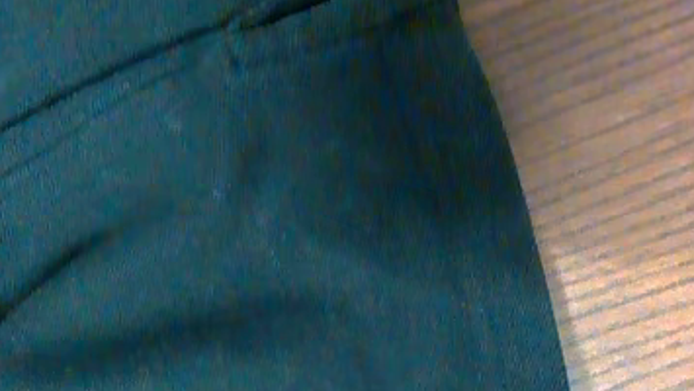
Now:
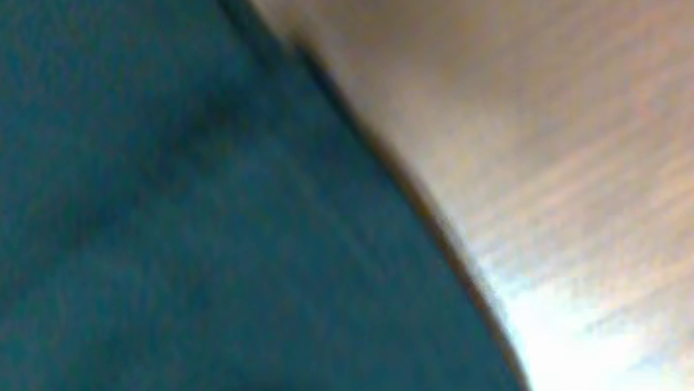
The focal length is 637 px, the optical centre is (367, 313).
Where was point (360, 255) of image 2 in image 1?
out of view
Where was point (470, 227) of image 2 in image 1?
out of view
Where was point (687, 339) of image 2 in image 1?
out of view
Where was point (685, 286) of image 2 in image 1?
out of view
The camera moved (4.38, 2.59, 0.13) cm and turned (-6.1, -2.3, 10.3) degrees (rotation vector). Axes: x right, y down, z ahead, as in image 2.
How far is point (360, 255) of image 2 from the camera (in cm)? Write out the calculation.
In image 1: out of view, so can't triangulate
Estimated depth ≈ 16.1 cm
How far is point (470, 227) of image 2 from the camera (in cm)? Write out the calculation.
In image 1: out of view, so can't triangulate
Estimated depth ≈ 15.7 cm
